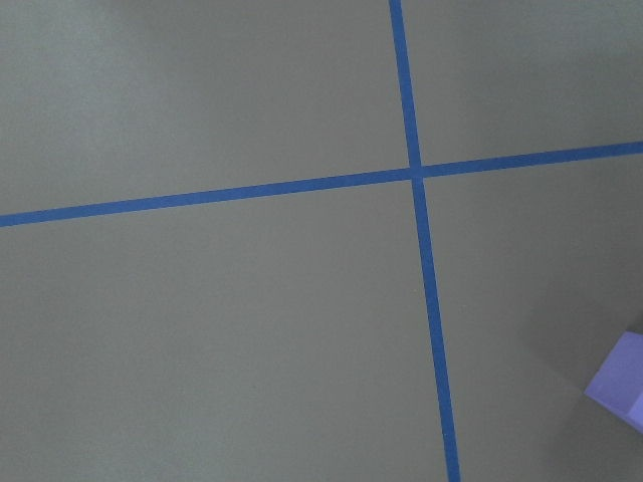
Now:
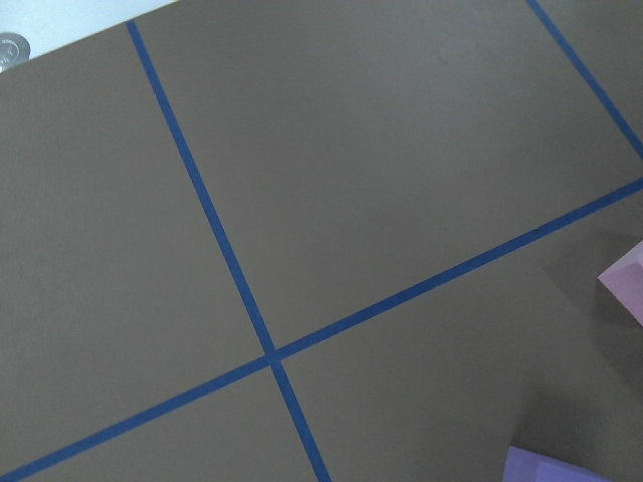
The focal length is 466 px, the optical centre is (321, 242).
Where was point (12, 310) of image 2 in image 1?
[167, 44]
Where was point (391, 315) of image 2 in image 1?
[551, 170]
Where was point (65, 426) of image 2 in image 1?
[197, 172]
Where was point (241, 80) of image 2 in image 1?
out of view
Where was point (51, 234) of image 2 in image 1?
out of view
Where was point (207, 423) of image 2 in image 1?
[334, 213]
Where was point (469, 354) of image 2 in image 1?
[617, 234]
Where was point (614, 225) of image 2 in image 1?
out of view
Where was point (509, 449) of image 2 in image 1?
[625, 333]
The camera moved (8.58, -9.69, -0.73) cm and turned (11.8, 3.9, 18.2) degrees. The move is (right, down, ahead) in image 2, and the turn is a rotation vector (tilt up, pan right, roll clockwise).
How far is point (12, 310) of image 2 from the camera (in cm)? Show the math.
In image 1: (167, 44)
Lens distortion: small
Without the rotation = (167, 44) rotated by (-11.8, -3.9, -18.2) degrees = (102, 204)
Disparity in y = 204 - 310 = -106 px
Pixels from centre = 204 - 242 = -38 px
Depth = (focal length * move down - pixels from centre * move ahead) / disparity = (466 * (-9.69) - (-38) * (-0.73)) / (-106) = (-4515.54 - 27.74) / (-106) = -4543.28 / (-106) = 42.9 cm
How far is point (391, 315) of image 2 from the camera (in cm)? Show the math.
In image 1: (551, 170)
Lens distortion: small
Without the rotation = (551, 170) rotated by (-11.8, -3.9, -18.2) degrees = (491, 206)
Disparity in y = 206 - 315 = -109 px
Pixels from centre = 206 - 242 = -36 px
Depth = (focal length * move down - pixels from centre * move ahead) / disparity = (466 * (-9.69) - (-36) * (-0.73)) / (-109) = (-4515.54 - 26.28) / (-109) = -4541.82 / (-109) = 41.7 cm
